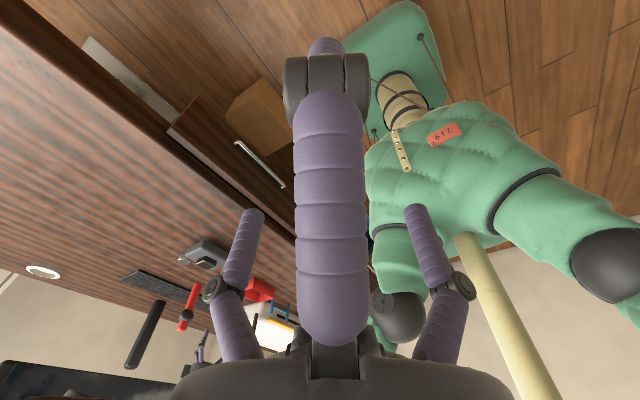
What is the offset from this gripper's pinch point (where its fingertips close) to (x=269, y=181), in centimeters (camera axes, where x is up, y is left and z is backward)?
(6.3, 21.4, -86.5)

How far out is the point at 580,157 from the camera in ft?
5.335

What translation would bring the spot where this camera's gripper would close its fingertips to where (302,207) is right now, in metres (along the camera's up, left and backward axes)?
(-0.015, 0.009, 0.089)

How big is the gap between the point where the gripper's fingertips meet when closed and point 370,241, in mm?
2241

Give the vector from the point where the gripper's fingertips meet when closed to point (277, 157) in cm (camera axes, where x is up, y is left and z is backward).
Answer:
(27.8, 29.7, -152.7)

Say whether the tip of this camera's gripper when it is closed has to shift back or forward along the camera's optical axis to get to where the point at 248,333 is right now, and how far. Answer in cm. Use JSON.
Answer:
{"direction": "back", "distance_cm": 3.6}

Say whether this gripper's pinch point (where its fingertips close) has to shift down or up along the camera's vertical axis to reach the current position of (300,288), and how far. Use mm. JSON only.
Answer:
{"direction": "down", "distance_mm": 29}

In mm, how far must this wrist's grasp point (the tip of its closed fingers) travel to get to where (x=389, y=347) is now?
476

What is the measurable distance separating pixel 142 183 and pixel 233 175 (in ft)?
0.934

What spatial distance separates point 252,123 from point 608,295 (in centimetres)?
128.4

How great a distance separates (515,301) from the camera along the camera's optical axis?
2151 millimetres

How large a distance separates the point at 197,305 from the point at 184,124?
1.216m

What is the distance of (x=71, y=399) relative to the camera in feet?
0.123

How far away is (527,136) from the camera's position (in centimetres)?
151.8

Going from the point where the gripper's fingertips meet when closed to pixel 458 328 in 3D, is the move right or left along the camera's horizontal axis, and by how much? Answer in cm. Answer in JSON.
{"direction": "right", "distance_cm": 4.8}

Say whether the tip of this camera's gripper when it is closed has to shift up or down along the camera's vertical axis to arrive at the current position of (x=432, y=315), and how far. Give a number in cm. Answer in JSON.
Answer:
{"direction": "down", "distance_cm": 6.1}

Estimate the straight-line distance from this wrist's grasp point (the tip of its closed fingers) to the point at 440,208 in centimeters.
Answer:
46.2

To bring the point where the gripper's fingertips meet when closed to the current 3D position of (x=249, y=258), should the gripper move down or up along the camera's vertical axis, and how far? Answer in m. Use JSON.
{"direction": "down", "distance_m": 0.044}

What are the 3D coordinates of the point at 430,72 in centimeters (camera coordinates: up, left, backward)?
(56.4, -48.9, -107.2)

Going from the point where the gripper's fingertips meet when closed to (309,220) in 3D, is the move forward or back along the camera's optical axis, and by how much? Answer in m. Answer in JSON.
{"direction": "back", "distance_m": 0.091}
